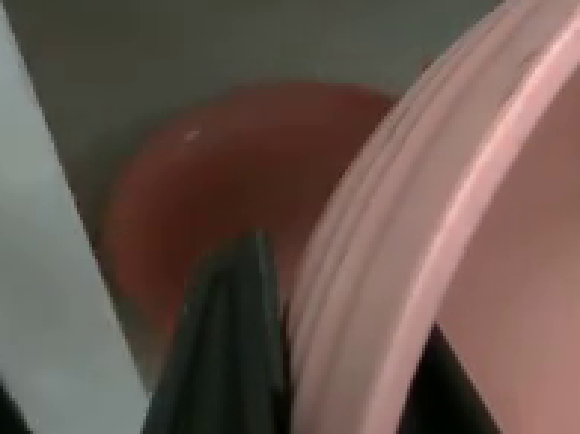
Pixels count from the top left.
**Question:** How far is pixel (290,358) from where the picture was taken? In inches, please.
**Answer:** Estimated at 3.9 in.

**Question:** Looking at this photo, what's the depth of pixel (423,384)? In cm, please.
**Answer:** Close to 9.3 cm.

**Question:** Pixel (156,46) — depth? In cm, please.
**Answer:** Pixel (156,46) sits about 54.7 cm away.

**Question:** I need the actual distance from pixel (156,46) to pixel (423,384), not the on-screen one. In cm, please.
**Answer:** I get 47.4 cm.

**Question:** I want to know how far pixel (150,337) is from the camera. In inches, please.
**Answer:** It's 15.8 in away.

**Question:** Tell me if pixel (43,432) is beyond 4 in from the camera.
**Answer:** yes

